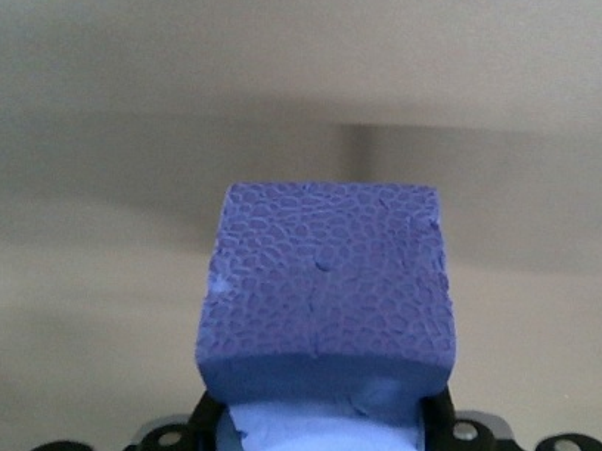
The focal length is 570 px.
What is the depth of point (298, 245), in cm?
14.6
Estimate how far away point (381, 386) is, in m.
0.13
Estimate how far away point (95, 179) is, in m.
0.22
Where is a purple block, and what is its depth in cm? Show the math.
Pixel: (328, 307)
Opposite edges: (206, 296), (448, 301)
Size in the image = √((448 − 206)² + (301 − 296)²) = 242 px
Actual size ≈ 5.6 cm
Distance from the camera = focal length × actual size ÷ size in the image = 570 × 5.6 ÷ 242 = 13.2 cm
